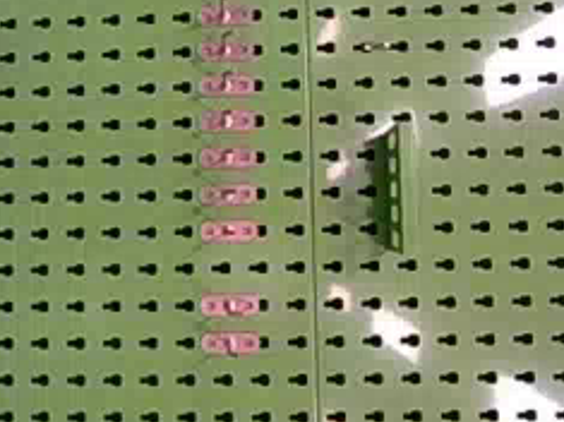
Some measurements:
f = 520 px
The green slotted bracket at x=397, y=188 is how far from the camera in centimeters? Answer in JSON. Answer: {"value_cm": 67.5}
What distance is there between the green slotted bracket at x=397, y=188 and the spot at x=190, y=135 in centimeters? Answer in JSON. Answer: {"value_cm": 28.0}
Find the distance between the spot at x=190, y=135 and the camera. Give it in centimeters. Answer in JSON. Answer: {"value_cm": 70.4}
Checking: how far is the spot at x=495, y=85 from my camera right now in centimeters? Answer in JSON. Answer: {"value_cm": 74.2}
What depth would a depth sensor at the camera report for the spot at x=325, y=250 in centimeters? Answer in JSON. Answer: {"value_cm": 71.7}
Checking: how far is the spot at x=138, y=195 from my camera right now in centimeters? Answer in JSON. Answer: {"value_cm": 69.6}
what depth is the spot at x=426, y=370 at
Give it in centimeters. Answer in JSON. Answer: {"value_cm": 72.6}
